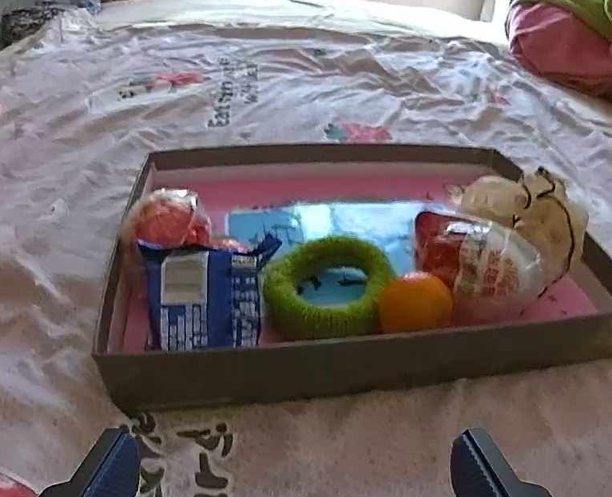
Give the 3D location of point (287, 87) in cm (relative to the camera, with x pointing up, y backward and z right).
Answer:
(20.9, -61.5, -2.4)

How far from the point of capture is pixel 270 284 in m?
0.260

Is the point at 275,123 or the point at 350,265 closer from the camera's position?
the point at 350,265

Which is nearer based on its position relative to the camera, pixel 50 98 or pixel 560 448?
pixel 560 448

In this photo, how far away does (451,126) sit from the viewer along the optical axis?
561mm

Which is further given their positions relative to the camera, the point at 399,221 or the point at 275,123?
the point at 275,123

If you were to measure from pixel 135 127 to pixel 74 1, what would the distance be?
3.876ft

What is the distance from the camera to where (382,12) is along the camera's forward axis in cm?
139.6

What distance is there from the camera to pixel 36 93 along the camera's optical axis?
565 millimetres

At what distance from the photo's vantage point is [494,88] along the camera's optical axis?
27.59 inches

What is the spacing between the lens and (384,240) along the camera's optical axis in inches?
13.32

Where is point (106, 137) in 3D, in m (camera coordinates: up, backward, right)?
(0.115, -0.456, -0.197)

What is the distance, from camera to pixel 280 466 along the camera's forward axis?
0.621ft

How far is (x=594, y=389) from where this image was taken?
22.8cm

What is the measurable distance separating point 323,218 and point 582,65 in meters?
0.817

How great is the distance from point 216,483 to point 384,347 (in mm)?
94

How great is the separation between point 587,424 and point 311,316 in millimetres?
154

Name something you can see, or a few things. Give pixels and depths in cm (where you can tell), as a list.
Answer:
- green ring (326, 286)
- orange (414, 302): 23.6 cm
- cloth pouch (528, 212): 28.4 cm
- red-and-white egg (484, 260): 24.2 cm
- shallow grey tray (364, 368): 21.9 cm
- red wrapped ball (164, 220): 26.1 cm
